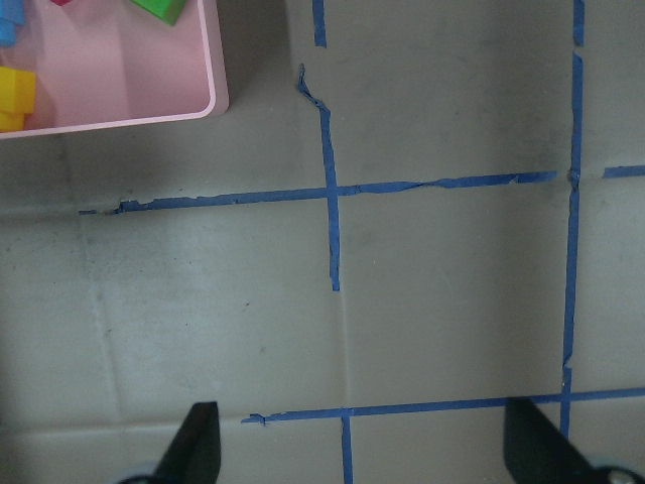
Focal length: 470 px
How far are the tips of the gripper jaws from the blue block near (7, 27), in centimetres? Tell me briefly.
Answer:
Right now, the blue block near (7, 27) is 44.6 centimetres from the gripper tips.
